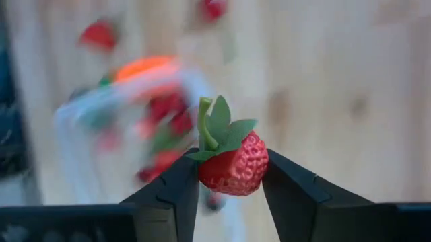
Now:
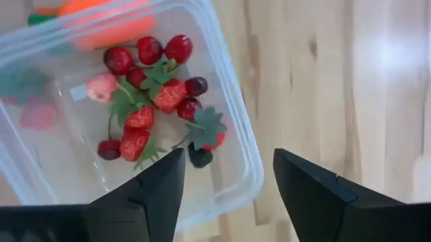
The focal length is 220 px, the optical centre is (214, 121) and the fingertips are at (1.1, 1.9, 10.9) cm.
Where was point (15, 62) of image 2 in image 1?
[91, 112]
